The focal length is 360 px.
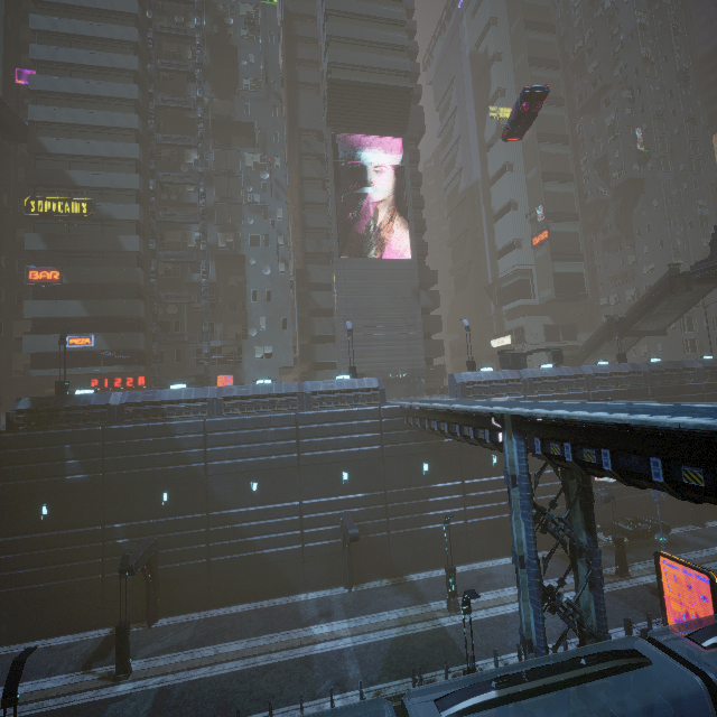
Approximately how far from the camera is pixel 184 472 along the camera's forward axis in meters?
23.1

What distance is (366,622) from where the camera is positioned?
20516 millimetres

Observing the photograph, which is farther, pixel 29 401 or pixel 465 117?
pixel 465 117

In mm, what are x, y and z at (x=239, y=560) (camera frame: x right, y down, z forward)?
(-7717, 13079, 23188)

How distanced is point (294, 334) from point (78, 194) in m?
32.1

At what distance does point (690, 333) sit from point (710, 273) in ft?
96.7

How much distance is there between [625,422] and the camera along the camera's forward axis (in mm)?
8375

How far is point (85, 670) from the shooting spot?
18125 mm

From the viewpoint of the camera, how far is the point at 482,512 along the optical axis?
88.0ft

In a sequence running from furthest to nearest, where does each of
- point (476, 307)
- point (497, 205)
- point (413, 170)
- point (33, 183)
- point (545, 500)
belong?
point (476, 307) → point (497, 205) → point (413, 170) → point (33, 183) → point (545, 500)

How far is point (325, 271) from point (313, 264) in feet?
5.13

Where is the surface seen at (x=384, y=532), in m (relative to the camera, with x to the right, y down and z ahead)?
(1.86, 12.30, 25.31)

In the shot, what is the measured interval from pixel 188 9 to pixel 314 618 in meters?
60.1

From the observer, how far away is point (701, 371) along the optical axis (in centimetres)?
3288

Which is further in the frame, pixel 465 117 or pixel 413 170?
pixel 465 117

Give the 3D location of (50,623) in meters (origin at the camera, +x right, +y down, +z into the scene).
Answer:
(-18.05, 15.55, 21.05)

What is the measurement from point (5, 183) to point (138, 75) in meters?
16.1

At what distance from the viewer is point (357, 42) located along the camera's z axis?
125 ft

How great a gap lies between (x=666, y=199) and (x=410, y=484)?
58.5m

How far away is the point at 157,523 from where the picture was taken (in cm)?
2247

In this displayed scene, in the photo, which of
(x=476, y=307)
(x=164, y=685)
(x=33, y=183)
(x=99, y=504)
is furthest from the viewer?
(x=476, y=307)

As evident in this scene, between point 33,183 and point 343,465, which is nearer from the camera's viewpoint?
point 343,465

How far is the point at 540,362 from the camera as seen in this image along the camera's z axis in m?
51.4
